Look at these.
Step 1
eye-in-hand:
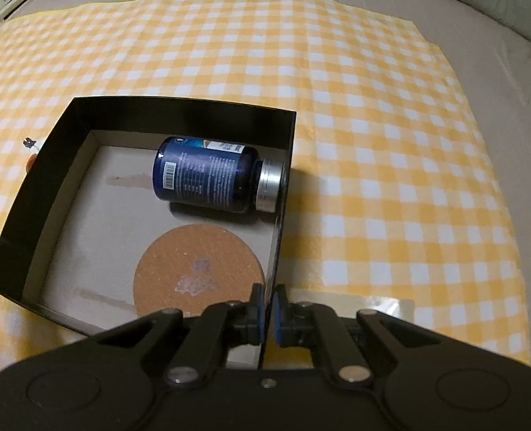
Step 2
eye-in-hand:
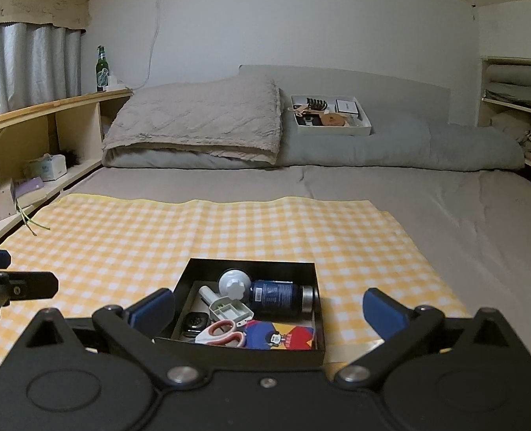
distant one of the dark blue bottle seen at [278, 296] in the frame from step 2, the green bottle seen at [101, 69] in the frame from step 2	The green bottle
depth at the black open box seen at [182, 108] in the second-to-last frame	0.216 m
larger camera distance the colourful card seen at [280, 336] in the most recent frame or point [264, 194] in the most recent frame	Point [264, 194] in the most recent frame
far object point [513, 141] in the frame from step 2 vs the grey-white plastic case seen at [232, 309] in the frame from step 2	Point [513, 141] in the frame from step 2
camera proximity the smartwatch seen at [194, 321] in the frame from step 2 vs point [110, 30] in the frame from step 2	The smartwatch seen at [194, 321] in the frame from step 2
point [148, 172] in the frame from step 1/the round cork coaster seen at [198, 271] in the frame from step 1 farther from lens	Point [148, 172] in the frame from step 1
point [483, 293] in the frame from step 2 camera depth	0.439 m
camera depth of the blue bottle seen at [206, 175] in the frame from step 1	0.199 m
